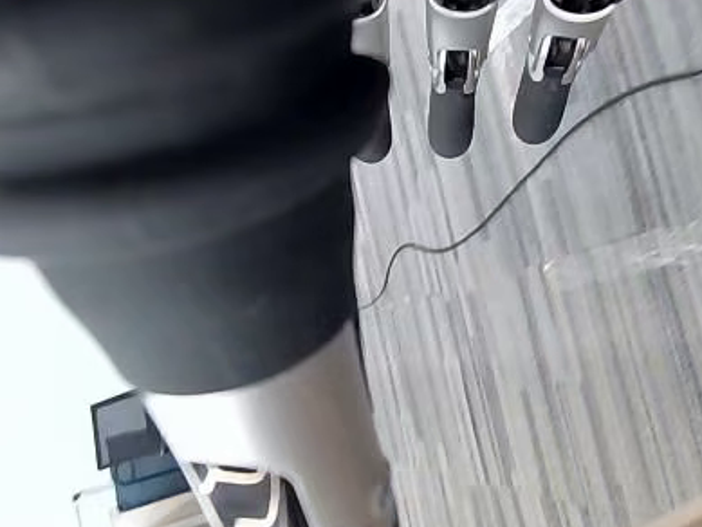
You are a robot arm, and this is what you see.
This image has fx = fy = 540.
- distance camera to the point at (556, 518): 103 cm
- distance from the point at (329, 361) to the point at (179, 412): 2 cm
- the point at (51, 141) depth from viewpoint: 5 cm
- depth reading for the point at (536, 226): 99 cm
